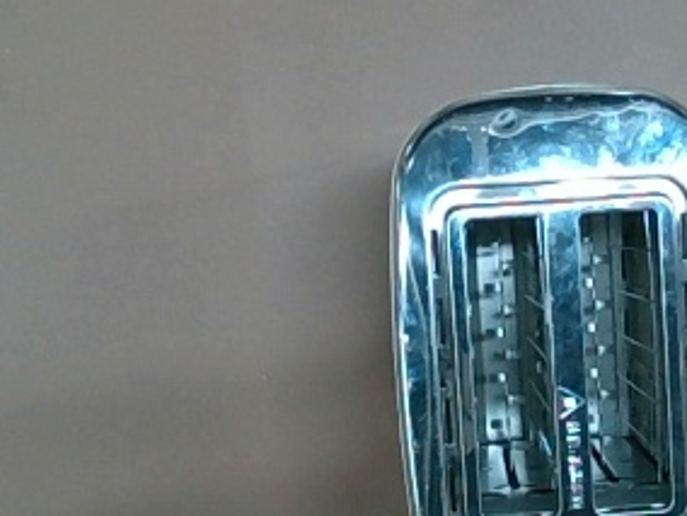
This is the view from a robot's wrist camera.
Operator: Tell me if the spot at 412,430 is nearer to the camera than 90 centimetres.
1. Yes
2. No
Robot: 1
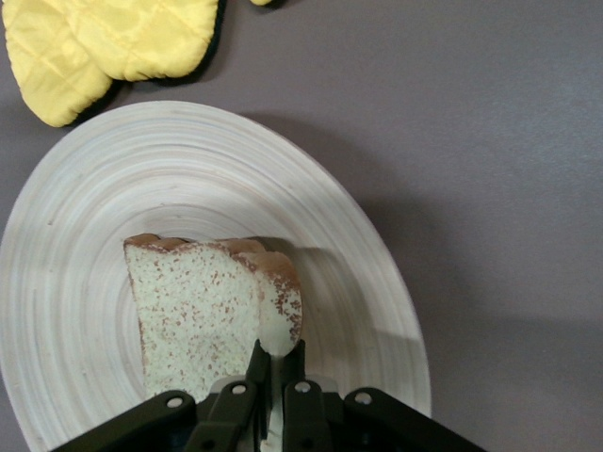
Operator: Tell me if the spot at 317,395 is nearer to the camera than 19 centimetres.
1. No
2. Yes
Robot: 2
